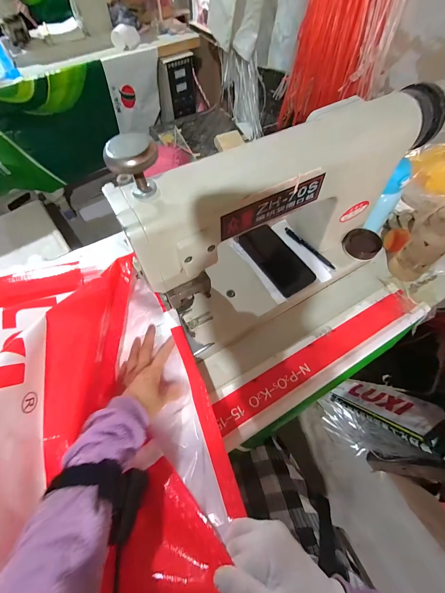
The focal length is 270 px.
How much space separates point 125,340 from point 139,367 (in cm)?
9.1

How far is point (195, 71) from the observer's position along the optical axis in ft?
4.94

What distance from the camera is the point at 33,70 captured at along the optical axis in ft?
3.49

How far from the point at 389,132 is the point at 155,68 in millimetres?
1277

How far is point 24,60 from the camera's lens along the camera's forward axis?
1060mm

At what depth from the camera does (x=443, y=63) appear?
673 mm

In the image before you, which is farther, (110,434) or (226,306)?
(226,306)

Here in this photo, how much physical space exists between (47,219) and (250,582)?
157.4 cm

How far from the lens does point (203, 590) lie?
0.26 meters

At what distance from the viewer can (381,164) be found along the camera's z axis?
1.494 feet

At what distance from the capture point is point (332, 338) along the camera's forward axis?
20.01 inches

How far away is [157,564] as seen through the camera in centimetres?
28.1

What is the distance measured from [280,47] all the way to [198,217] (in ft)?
3.78

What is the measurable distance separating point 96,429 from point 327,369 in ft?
1.24

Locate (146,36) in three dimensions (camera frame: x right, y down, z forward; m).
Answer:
(-0.336, -1.151, 1.173)

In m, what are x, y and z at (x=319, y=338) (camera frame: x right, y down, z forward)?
(0.183, 0.079, 0.507)

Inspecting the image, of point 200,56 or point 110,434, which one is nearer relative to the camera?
point 110,434

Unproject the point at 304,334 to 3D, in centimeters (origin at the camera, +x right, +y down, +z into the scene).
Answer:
(16.2, 7.5, 52.9)

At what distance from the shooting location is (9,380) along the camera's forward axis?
0.28 metres

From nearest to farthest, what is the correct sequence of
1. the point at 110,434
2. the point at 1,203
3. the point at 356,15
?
the point at 110,434, the point at 356,15, the point at 1,203

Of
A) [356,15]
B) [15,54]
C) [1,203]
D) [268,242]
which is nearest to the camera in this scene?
[268,242]

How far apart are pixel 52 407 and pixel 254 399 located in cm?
30.0

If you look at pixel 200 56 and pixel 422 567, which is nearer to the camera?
pixel 422 567
